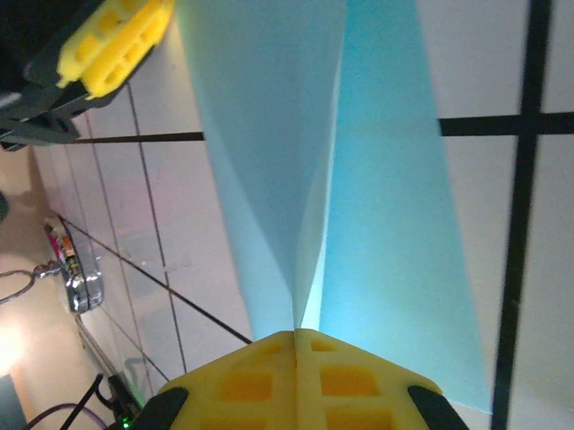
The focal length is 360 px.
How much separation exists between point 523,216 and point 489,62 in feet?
0.106

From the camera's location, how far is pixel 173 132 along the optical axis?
17.7cm

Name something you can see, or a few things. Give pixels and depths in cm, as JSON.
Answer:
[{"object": "paper", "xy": [395, 224], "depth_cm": 9.6}]

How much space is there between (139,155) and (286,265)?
134 millimetres

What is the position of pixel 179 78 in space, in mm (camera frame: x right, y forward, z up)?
(-48, 159, 63)

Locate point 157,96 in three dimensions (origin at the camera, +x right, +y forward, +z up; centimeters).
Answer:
(-6.6, 18.0, 6.3)

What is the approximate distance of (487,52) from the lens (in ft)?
0.231

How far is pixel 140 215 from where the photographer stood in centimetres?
24.4

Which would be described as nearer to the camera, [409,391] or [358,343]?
[409,391]

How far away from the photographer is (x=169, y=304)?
0.811 feet

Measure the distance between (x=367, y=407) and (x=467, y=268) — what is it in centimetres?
4.5

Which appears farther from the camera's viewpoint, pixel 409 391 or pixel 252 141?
pixel 252 141

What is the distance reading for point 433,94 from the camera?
3.15 inches

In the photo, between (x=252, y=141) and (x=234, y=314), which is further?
(x=234, y=314)

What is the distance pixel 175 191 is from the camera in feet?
0.634

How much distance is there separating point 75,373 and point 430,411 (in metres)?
0.787

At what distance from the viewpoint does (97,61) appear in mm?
128

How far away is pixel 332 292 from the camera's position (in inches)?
4.78
